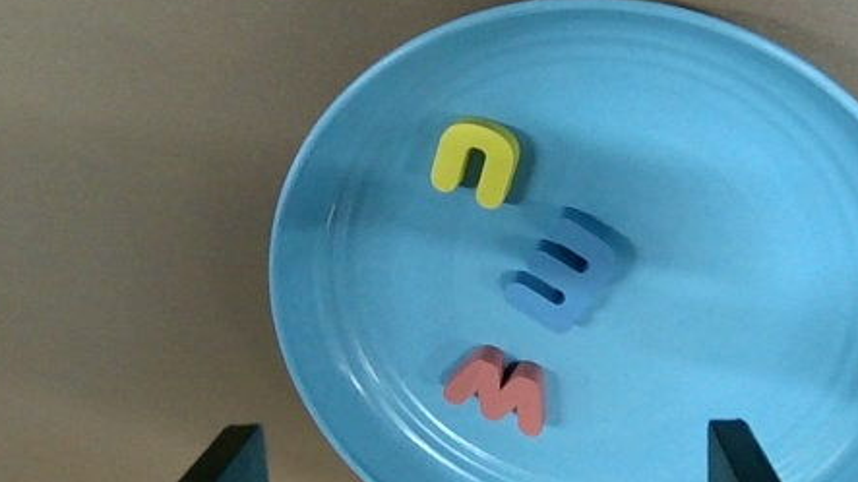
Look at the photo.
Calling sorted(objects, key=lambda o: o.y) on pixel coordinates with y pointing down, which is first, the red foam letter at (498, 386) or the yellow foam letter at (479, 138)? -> The yellow foam letter
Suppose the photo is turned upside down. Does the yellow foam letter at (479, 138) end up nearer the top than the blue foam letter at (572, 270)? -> No
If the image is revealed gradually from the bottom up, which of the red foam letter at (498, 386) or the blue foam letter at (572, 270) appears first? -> The red foam letter
